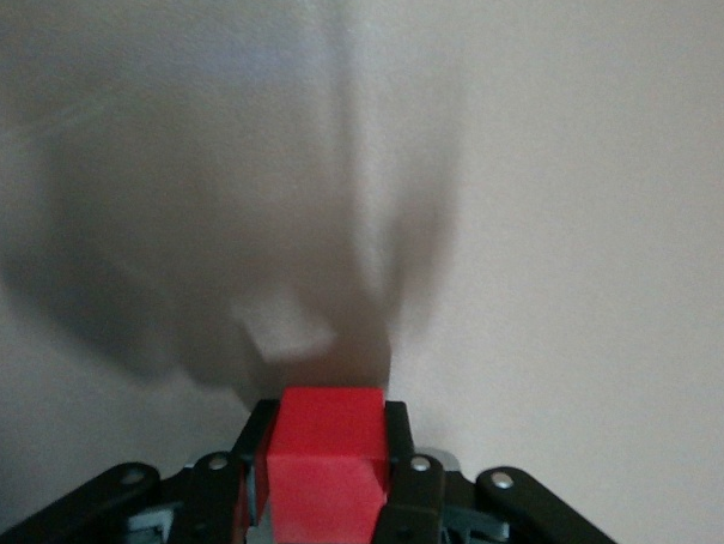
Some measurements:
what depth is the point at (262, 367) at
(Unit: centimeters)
16.2 cm.
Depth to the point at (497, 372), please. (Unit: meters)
0.171 m.
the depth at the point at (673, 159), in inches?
5.9 in.
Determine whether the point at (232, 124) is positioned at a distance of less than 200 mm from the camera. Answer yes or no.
Yes.
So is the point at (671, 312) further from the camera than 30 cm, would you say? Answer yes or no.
No.
